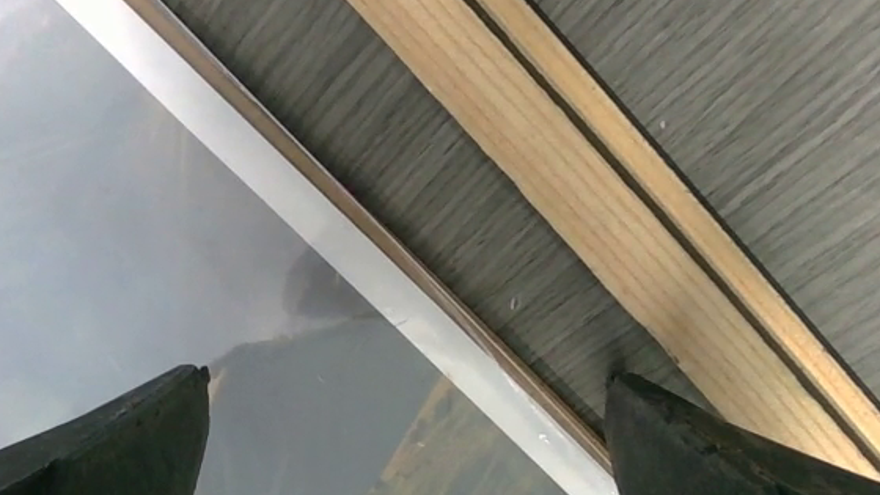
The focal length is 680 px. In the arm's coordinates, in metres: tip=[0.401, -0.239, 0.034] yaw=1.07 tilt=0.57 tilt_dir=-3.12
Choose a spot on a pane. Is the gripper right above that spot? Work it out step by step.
Pane: pixel (18, 250)
Going straight down, the gripper lands at: (419, 362)
Gap right in the picture ≈ -0.113 m
Gap up in the picture ≈ 0.017 m
Picture right, in the arm's axes = (cos(yaw), sin(yaw)) = (cos(1.07), sin(1.07)) = (0.480, 0.877)
Picture up, in the arm's axes = (-sin(yaw), cos(yaw)) = (-0.877, 0.480)
Move = gap right × picture right + gap up × picture up = -0.113 × (0.480, 0.877) + 0.017 × (-0.877, 0.480) = (-0.069, -0.091) m
New position = tip + move = (0.401, -0.239) + (-0.069, -0.091) = (0.332, -0.330) m
Length of the move = √((-0.069)² + (-0.091)²) = 0.114 m
Lined up (within 0.02 m)? 0.114 ≥ 0.02, so no
